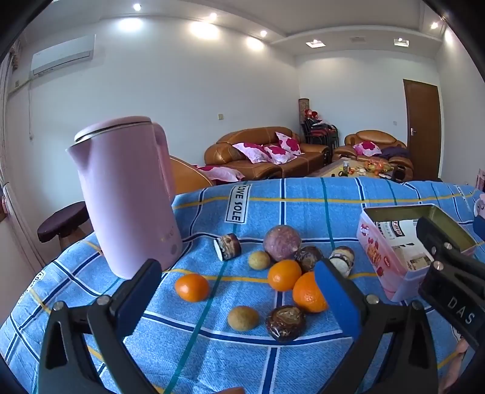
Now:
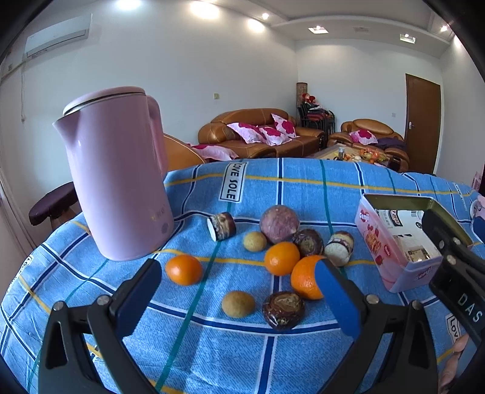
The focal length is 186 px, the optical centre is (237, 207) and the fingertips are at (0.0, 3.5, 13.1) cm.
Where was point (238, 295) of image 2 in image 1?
[242, 309]
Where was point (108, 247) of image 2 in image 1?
[120, 266]
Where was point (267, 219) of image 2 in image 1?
[270, 239]
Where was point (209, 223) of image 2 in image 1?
[216, 244]
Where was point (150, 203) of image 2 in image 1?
[159, 224]
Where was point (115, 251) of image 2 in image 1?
[125, 269]
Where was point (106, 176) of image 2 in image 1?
[118, 201]
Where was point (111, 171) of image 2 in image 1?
[123, 197]
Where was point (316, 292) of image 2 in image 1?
[317, 306]
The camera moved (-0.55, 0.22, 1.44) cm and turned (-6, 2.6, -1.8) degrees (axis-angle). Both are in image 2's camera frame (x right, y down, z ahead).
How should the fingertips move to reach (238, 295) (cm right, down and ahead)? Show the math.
Same point in image 1: (242, 309)
Lens distortion: too large to triangulate
Estimated depth ≈ 14.8 cm
Right of the camera ≈ 0.1 cm
Down from the camera ≈ 7.6 cm
From the fingertips = (right, down, depth) - fingertips = (0.1, 7.6, 14.8) - (0.0, 3.5, 13.1) = (0.1, 4.1, 1.7) cm
If I closed now, would that point be between the fingertips? no
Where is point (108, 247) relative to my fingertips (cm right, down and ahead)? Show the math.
Same point in image 1: (120, 266)
Lens distortion: too large to triangulate
Estimated depth ≈ 20.1 cm
Right of the camera ≈ -17.1 cm
Down from the camera ≈ 5.3 cm
From the fingertips = (right, down, depth) - fingertips = (-17.1, 5.3, 20.1) - (0.0, 3.5, 13.1) = (-17.1, 1.8, 7.0) cm
If I closed now, would that point be between the fingertips? no
